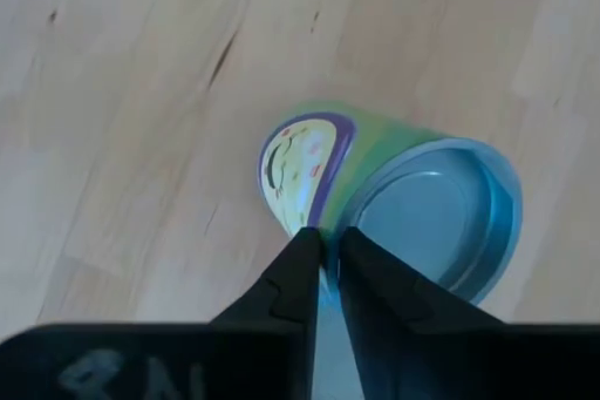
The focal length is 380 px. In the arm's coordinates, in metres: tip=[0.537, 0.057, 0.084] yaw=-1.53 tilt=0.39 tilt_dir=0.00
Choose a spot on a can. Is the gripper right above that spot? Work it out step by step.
Can: pixel (372, 173)
Where the gripper would land: (306, 227)
Offset right in the image ≈ 0.012 m
Offset up in the image ≈ 0.022 m
Image right, in the arm's axes = (cos(yaw), sin(yaw)) = (cos(-1.53), sin(-1.53)) = (0.041, -0.999)
Image up, in the arm's axes = (-sin(yaw), cos(yaw)) = (0.999, 0.041)
Move = offset right · image right + offset up · image up = 0.012 · (0.041, -0.999) + 0.022 · (0.999, 0.041) = (0.022, -0.011) m
New position = tip + move = (0.537, 0.057) + (0.022, -0.011) = (0.559, 0.046) m
Distance to move = √(0.022² + (-0.011)²) = 0.025 m
Lined up (within 0.02 m)? 0.025 ≥ 0.02, so no
